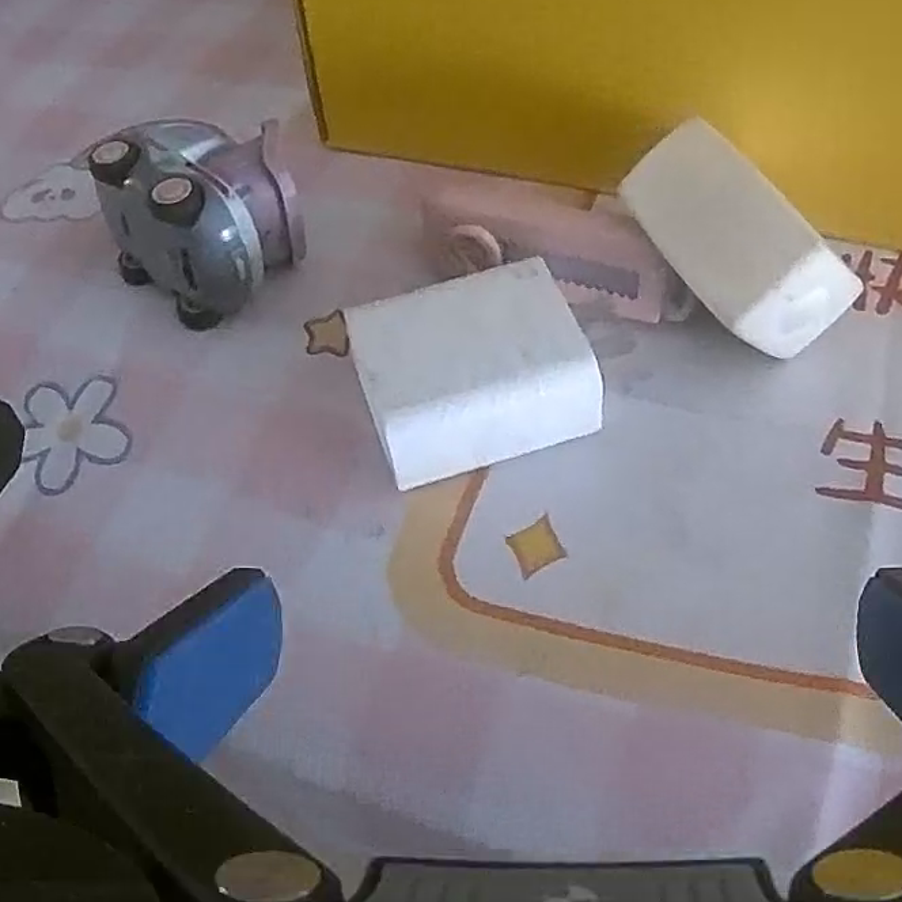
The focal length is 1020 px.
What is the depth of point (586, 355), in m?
0.226
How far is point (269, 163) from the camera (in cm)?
25.7
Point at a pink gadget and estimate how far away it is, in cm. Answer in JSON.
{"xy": [545, 243], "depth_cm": 25.8}
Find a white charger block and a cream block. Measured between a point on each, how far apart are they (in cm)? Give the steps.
White charger block: pixel (476, 372), depth ≈ 22.3 cm
Cream block: pixel (742, 237), depth ≈ 23.3 cm
Gap across the image ≈ 6.8 cm
Depth gap = 23.3 - 22.3 = 1.0 cm
Distance = √(gap across the image² + depth gap²) = √(6.8² + 1.0²) = 6.9 cm
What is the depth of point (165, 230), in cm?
24.7
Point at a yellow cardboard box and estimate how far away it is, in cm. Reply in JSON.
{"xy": [736, 33], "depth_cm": 24.6}
